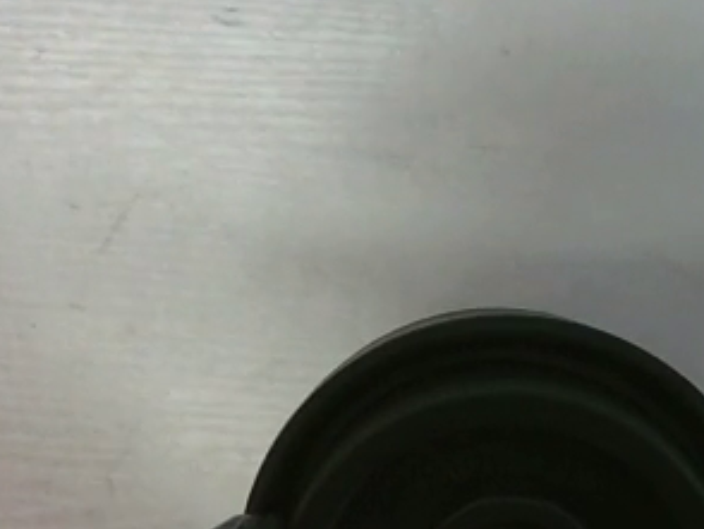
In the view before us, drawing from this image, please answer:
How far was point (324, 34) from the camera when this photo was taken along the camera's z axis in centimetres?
24.4

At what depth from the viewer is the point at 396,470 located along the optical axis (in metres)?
0.135

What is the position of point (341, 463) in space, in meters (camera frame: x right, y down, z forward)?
(-0.001, 0.028, 0.134)

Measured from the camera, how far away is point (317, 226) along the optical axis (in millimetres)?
252

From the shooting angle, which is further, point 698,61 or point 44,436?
point 44,436

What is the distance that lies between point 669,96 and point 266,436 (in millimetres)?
141

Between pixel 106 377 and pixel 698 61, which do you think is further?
pixel 106 377

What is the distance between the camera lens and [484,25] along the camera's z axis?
0.791 ft

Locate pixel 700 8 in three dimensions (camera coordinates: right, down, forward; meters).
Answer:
(0.088, -0.066, 0.237)

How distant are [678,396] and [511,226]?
118 mm

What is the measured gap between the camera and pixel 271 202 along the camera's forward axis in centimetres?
25.1

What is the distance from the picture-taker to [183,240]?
25.4cm

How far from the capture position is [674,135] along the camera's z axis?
0.242 metres

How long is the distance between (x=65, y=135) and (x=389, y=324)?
92mm

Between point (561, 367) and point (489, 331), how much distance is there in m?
0.012

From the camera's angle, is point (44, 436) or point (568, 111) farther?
point (44, 436)

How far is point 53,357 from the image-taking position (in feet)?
0.857

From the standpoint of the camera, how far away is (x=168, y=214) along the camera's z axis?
25.3 centimetres

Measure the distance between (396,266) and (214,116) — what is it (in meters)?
0.059

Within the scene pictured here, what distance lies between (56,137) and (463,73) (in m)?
0.102

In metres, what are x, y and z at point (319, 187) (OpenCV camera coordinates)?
(-0.007, -0.019, 0.250)
